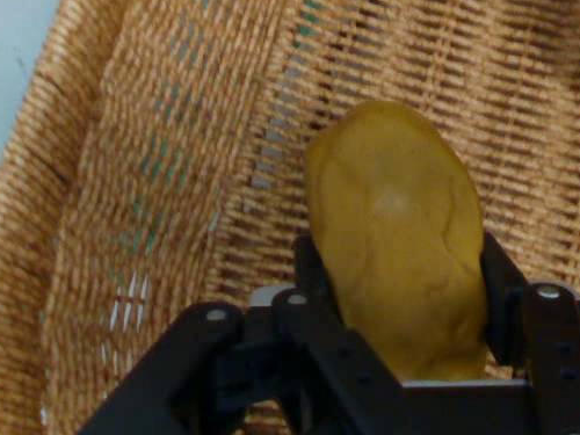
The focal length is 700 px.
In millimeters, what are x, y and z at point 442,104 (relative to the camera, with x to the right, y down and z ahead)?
(54, -40, 249)

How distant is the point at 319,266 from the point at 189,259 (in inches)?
3.21

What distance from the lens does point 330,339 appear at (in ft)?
0.41

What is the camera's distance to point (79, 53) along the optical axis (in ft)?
0.65

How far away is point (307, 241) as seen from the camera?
0.18 m

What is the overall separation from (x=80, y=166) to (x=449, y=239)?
11.0 cm

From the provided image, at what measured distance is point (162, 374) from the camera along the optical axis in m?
0.12

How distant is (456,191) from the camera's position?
17.8 cm

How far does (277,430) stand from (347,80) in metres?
0.12

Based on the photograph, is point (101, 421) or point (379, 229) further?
point (379, 229)

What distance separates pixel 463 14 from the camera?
0.842 ft

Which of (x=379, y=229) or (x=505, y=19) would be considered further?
(x=505, y=19)

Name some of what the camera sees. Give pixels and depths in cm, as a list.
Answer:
- potato [398,234]: 16.9 cm

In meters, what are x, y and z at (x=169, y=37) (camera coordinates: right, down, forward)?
(-0.041, -0.062, 0.238)

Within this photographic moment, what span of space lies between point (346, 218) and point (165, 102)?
96 mm

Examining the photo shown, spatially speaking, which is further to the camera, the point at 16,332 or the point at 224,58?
the point at 224,58

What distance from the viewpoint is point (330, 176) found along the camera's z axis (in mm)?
178

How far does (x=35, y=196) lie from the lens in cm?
19.2
